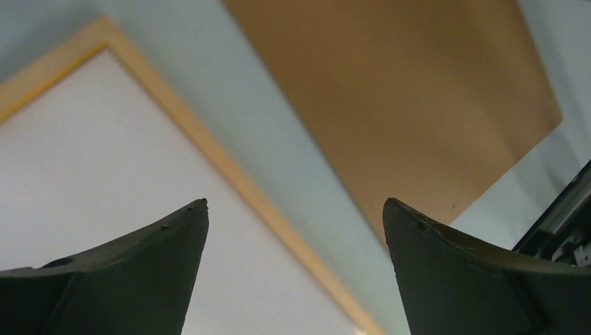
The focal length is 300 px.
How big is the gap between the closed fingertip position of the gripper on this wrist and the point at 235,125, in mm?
157

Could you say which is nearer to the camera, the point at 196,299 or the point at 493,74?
the point at 196,299

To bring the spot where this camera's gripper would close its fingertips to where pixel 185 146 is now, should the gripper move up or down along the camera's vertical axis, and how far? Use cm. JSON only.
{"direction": "up", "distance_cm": 3.9}

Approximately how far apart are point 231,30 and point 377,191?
220 millimetres

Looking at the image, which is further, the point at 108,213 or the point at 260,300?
the point at 260,300

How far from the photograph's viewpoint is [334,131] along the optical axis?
31.1cm

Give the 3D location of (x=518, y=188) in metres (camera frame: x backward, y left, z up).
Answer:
(-0.394, -0.293, -0.028)

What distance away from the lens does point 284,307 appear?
312 mm

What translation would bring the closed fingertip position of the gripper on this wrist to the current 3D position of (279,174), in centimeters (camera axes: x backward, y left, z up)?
(-15.0, 1.7, 1.3)

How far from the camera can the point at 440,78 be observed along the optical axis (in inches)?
13.43

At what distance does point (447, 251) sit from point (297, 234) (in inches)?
9.00

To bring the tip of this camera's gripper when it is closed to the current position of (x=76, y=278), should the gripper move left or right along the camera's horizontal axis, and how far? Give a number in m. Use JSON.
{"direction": "left", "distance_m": 0.044}

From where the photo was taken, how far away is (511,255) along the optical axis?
8.0 cm

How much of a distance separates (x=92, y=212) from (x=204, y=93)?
0.460 feet

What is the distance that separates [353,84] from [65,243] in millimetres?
302

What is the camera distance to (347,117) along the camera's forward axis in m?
0.313

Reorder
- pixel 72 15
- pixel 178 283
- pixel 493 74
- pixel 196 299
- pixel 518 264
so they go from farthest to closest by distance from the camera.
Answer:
pixel 493 74 > pixel 196 299 > pixel 72 15 > pixel 178 283 > pixel 518 264

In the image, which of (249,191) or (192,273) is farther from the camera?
(249,191)

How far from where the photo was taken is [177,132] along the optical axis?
26.6cm

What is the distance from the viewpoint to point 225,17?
27.0 centimetres

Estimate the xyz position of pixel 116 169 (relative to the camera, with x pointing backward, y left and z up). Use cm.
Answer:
(-25.6, 15.5, -0.1)

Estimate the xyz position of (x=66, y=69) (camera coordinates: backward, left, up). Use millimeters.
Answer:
(-234, 182, 77)

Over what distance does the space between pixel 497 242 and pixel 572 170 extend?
0.522 ft

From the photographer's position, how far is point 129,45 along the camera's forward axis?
241 mm

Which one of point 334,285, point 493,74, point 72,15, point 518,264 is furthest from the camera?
point 493,74

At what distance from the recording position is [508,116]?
0.375m

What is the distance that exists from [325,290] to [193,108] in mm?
231
